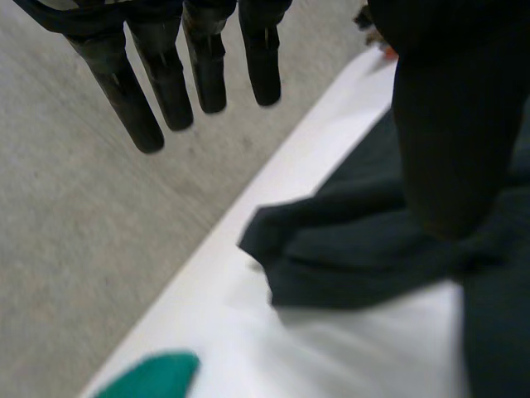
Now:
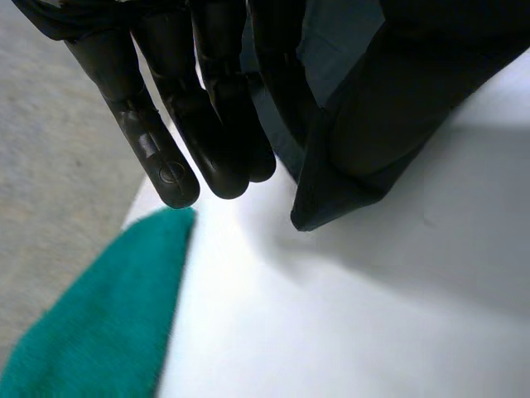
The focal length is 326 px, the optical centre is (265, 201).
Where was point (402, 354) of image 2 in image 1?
out of view
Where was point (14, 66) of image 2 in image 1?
[89, 201]
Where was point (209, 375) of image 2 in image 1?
out of view
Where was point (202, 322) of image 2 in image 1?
out of view
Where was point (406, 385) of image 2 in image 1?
out of view
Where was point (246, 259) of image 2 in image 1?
out of view
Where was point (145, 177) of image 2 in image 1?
[155, 302]
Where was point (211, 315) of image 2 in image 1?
out of view
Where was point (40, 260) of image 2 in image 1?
[41, 362]
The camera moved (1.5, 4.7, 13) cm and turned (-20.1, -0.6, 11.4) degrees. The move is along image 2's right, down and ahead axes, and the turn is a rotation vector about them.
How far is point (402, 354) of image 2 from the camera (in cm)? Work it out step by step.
Same point in image 1: out of view, so can't triangulate
Estimated depth ≈ 10.9 cm
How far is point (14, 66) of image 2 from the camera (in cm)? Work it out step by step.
Same point in image 1: (89, 201)
Lens distortion: small
Without the rotation = (89, 201) rotated by (20.1, 0.6, -11.4) degrees = (78, 120)
Shift in x = 78 − 14 = 64 px
Pixels from centre = 78 − 265 = -187 px
Depth = (focal length × move right − pixels from centre × move ahead) ÷ shift = (326 × 1.5 − (-187) × 13) ÷ 64 = (489 − (-2431)) ÷ 64 = 2920 ÷ 64 = 45.6 cm
